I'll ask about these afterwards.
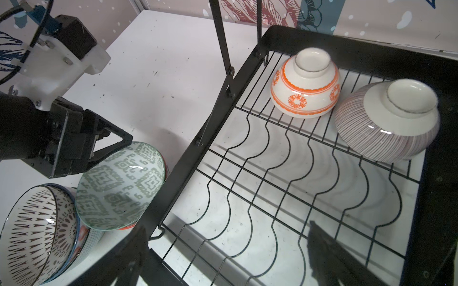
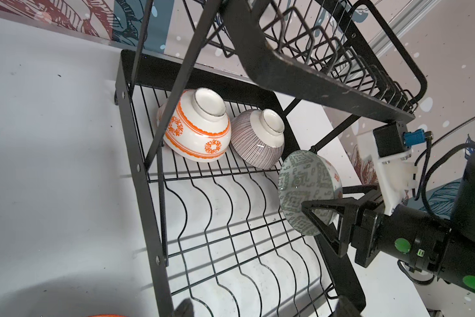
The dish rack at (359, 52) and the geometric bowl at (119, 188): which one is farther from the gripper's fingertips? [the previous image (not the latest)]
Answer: The dish rack
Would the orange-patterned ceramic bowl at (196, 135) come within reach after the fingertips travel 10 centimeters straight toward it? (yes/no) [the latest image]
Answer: No
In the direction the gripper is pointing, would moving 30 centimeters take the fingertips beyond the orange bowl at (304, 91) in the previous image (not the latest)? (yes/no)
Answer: Yes
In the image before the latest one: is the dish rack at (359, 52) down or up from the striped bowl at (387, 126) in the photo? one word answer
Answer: Up
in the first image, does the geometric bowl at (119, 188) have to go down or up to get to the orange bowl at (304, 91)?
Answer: Up
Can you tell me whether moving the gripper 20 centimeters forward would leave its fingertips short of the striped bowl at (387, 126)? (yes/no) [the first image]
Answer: No
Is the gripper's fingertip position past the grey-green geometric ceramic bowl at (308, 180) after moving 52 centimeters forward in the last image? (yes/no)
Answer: Yes
